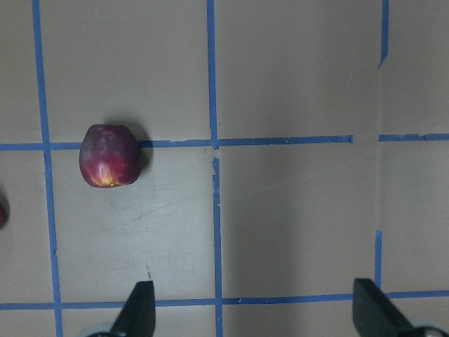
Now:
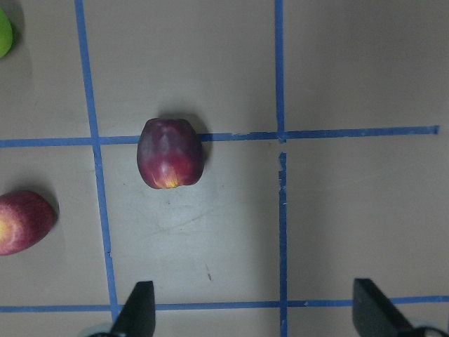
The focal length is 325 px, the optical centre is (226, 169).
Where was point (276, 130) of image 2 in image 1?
[209, 137]
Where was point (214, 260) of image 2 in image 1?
[154, 258]
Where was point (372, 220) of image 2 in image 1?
[298, 220]
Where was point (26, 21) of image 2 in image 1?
out of view
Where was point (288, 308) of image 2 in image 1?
[223, 305]
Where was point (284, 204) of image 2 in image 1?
[218, 206]
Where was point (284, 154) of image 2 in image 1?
[217, 160]
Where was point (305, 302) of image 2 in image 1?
[239, 300]
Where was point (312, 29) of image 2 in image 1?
[238, 52]
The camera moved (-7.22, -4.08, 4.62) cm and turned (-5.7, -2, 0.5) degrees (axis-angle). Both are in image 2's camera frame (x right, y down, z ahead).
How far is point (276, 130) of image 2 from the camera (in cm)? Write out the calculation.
Same point in image 1: (209, 137)
Lens distortion: small
With the camera's turn undone = (209, 137) rotated by (5.7, 2, -0.5) degrees = (220, 104)
Parallax in x = 220 − 276 = -56 px
Pixels from centre = 220 − 226 = -6 px
Depth = (focal length × move right − pixels from centre × move ahead) ÷ parallax = (325 × (-7.22) − (-6) × 4.62) ÷ (-56) = (-2346.5 − (-27.72)) ÷ (-56) = -2318.78 ÷ (-56) = 41.4 cm
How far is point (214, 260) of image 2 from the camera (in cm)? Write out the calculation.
Same point in image 1: (154, 258)
Lens distortion: small
With the camera's turn undone = (154, 258) rotated by (5.7, 2, -0.5) degrees = (168, 224)
Parallax in x = 168 − 214 = -46 px
Pixels from centre = 168 − 226 = -58 px
Depth = (focal length × move right − pixels from centre × move ahead) ÷ parallax = (325 × (-7.22) − (-58) × 4.62) ÷ (-46) = (-2346.5 − (-267.96)) ÷ (-46) = -2078.54 ÷ (-46) = 45.2 cm
